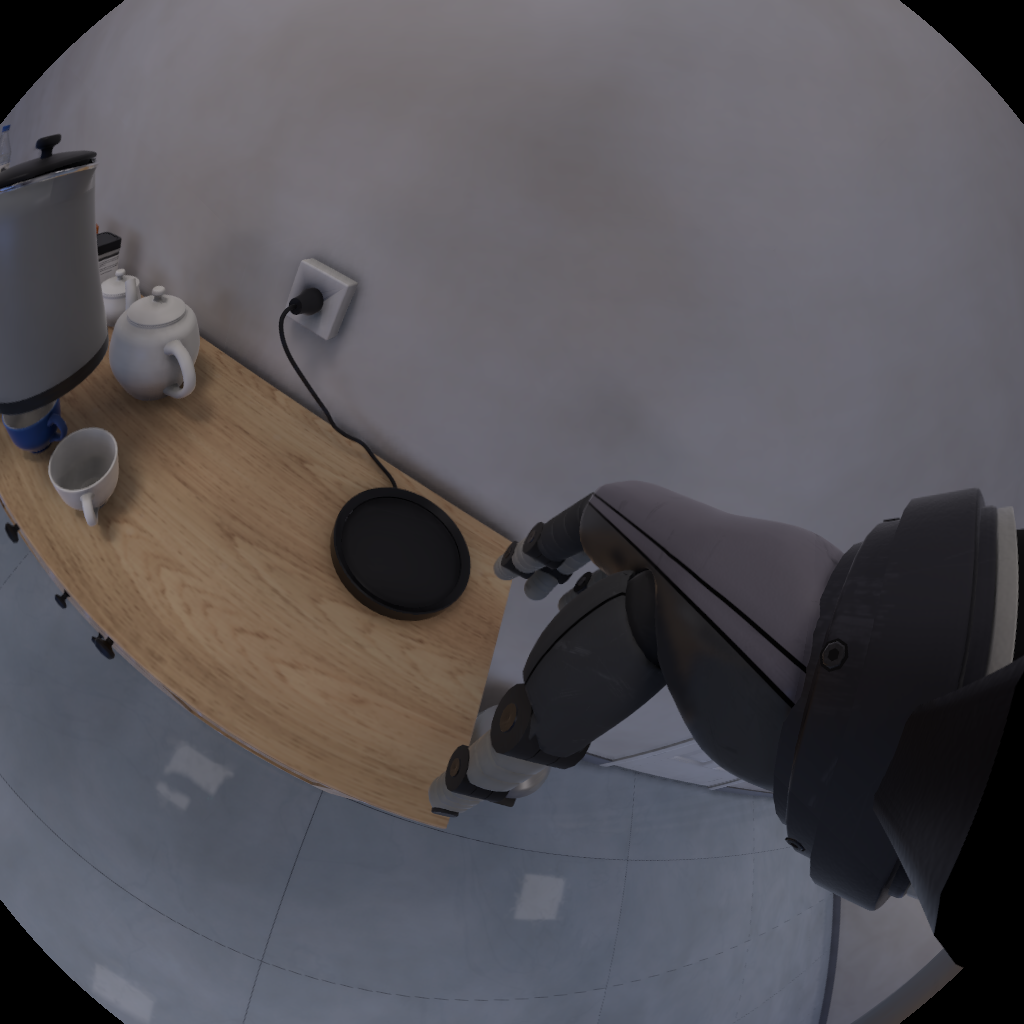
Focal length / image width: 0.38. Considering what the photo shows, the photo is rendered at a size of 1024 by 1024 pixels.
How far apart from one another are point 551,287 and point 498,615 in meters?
0.409

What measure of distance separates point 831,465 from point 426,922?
1434 millimetres

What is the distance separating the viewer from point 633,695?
0.235 feet

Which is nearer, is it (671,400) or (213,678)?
(213,678)

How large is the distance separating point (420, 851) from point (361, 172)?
1466 millimetres

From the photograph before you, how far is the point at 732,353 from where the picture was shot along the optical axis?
0.374 meters

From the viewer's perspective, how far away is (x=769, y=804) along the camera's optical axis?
1.658 meters

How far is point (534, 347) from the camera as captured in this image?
16.68 inches

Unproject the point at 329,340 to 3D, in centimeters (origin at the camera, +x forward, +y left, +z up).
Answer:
(45.6, 25.1, 23.6)

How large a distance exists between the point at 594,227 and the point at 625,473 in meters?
0.313

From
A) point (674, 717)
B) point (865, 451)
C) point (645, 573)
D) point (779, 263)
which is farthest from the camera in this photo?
point (674, 717)

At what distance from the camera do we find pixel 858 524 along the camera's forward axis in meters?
0.460

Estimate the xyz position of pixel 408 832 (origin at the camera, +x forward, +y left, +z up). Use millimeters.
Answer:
(817, 298, -922)

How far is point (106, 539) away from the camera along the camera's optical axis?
0.241 m

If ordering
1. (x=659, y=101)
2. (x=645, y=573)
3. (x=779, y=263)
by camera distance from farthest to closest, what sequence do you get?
(x=779, y=263), (x=659, y=101), (x=645, y=573)

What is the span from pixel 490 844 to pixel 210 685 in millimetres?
1125

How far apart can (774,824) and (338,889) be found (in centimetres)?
266.3

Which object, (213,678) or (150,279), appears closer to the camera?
(213,678)

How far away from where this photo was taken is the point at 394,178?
311 millimetres

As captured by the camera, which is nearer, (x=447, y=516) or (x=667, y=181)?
(x=667, y=181)

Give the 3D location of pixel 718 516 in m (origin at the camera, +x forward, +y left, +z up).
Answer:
(0.072, -0.043, -0.001)

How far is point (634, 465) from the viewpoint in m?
0.495

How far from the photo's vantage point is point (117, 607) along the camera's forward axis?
221 mm
